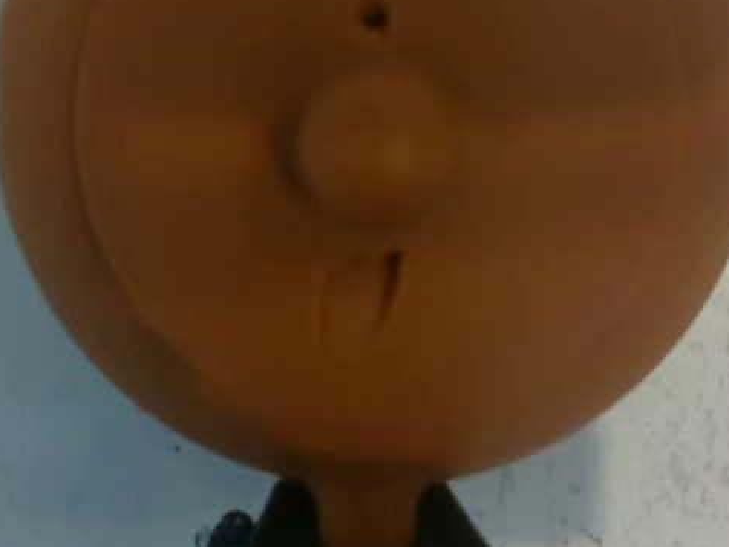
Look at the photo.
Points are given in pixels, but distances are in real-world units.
range the point at x=400, y=187 to the point at x=414, y=434 ... 2.6 cm.
closer to viewer the point at x=141, y=307 vs the point at x=527, y=495 ... The point at x=141, y=307.
measured distance the point at x=141, y=307 to the point at x=207, y=195 ... 1.3 cm.
